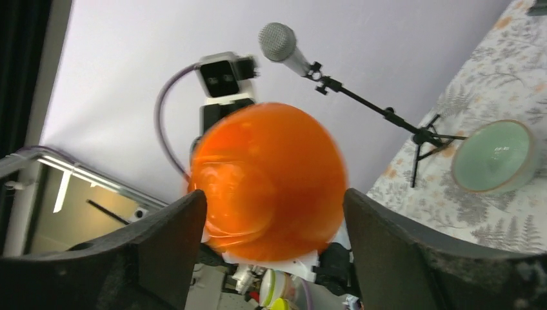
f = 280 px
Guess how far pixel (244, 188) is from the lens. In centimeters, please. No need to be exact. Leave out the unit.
15
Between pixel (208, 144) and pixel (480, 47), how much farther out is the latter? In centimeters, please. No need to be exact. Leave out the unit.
46
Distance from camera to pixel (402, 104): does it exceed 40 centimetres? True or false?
true
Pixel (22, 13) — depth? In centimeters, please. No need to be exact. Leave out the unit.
126
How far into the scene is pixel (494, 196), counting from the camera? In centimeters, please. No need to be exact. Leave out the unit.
44
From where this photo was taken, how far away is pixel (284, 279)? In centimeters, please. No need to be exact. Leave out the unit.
88
